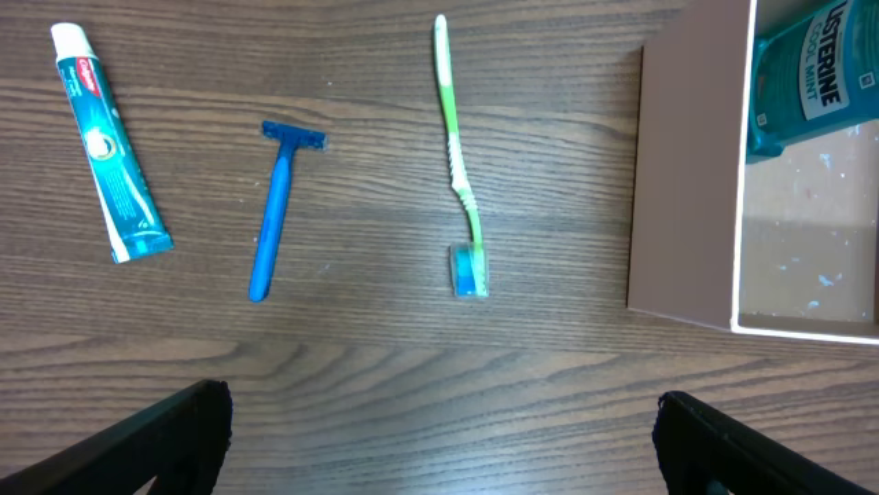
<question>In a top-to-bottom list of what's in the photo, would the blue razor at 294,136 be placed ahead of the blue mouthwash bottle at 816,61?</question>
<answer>no</answer>
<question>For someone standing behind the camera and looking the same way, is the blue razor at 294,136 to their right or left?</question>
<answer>left</answer>
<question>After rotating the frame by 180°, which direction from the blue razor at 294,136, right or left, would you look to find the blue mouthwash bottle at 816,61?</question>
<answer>left</answer>
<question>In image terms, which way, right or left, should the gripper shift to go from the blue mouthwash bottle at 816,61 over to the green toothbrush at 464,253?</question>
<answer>left</answer>
